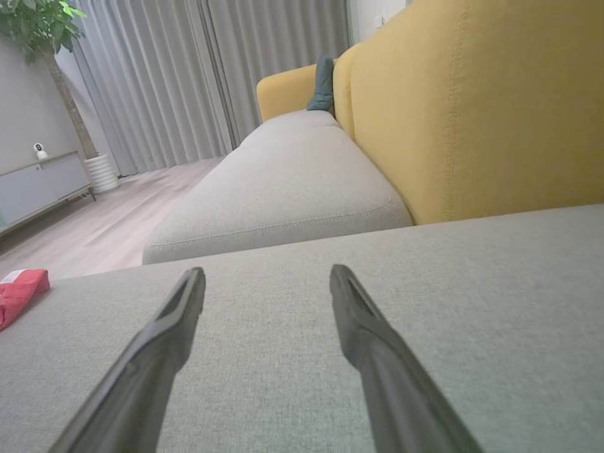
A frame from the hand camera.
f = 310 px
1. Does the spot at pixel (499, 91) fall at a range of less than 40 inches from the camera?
Yes
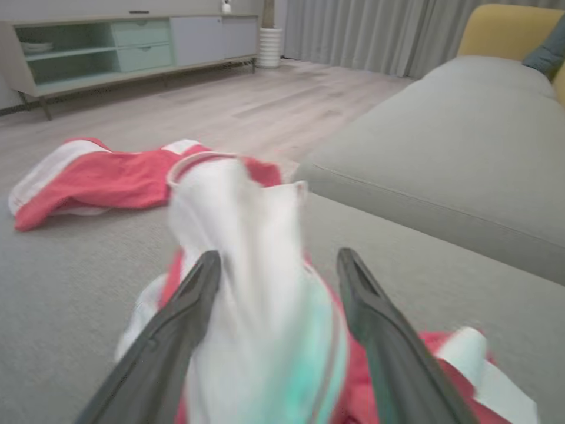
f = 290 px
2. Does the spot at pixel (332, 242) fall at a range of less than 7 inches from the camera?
No
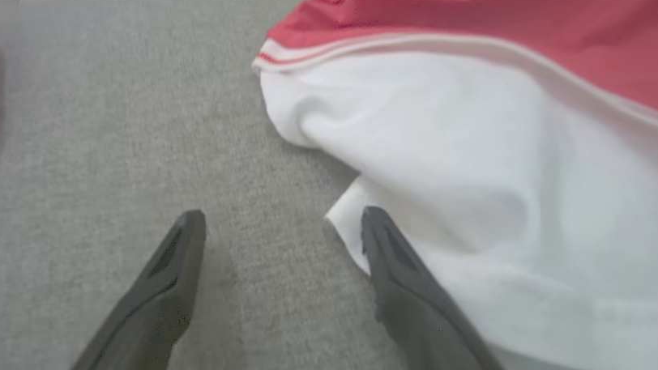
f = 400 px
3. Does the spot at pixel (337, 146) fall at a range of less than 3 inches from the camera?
No
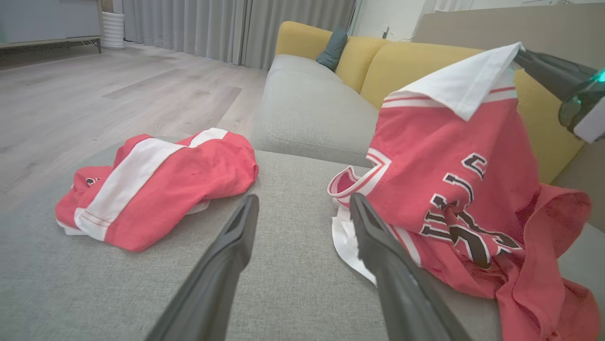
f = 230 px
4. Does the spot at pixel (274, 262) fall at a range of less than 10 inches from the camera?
Yes
